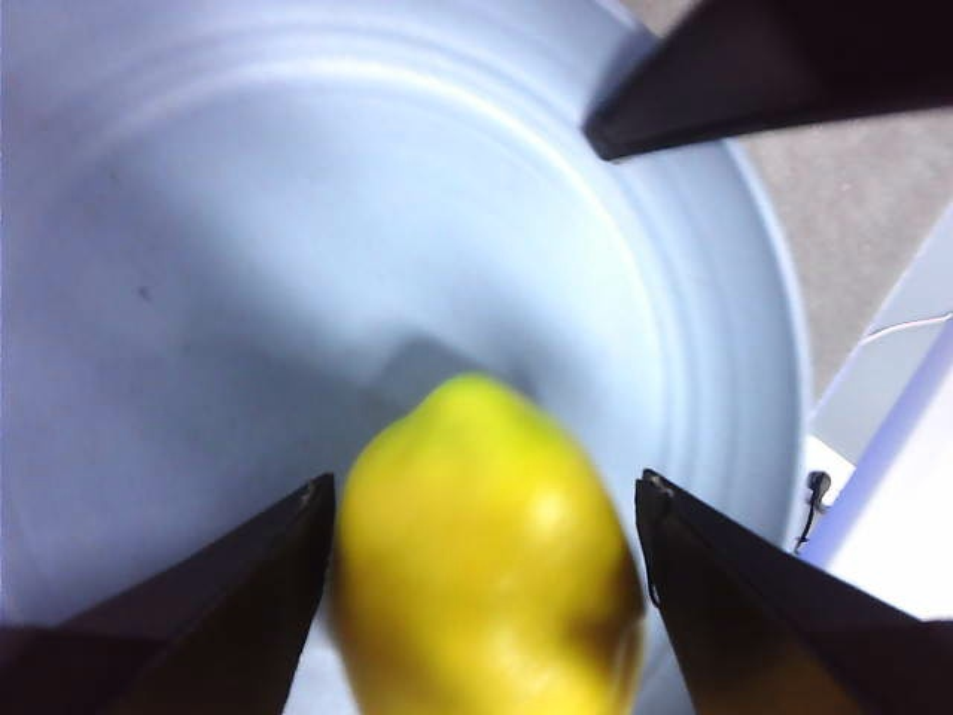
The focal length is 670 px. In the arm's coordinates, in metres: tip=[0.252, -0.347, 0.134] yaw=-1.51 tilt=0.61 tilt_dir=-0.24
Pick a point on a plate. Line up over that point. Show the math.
Plate: at (268, 253)
Spot straight below the gripper: (487, 494)
Gap right in the picture ≈ -0.049 m
Gap up in the picture ≈ 0.062 m
Picture right, in the arm's axes = (cos(yaw), sin(yaw)) = (cos(-1.51), sin(-1.51)) = (0.061, -0.998)
Picture up, in the arm's axes = (-sin(yaw), cos(yaw)) = (0.998, 0.061)
Move = gap right × picture right + gap up × picture up = -0.049 × (0.061, -0.998) + 0.062 × (0.998, 0.061) = (0.059, 0.053) m
Goal = tip + move = (0.252, -0.347) + (0.059, 0.053) = (0.311, -0.294) m
Length of the move = √(0.059² + 0.053²) = 0.079 m
Lined up before the move (within 0.02 m)? 0.079 ≥ 0.02, so no
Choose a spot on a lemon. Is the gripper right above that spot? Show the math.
Lemon: at (484, 560)
Spot straight below the gripper: (487, 494)
Gap right in the picture ≈ -0.006 m
Gap up in the picture ≈ -0.011 m
Picture right, in the arm's axes = (cos(yaw), sin(yaw)) = (cos(-1.51), sin(-1.51)) = (0.061, -0.998)
Picture up, in the arm's axes = (-sin(yaw), cos(yaw)) = (0.998, 0.061)
Move = gap right × picture right + gap up × picture up = -0.006 × (0.061, -0.998) + (-0.011) × (0.998, 0.061) = (-0.011, 0.005) m
Goal = tip + move = (0.252, -0.347) + (-0.011, 0.005) = (0.241, -0.342) m
Length of the move = √((-0.011)² + 0.005²) = 0.012 m
Lined up (within 0.02 m)? 0.012 < 0.02, so yes
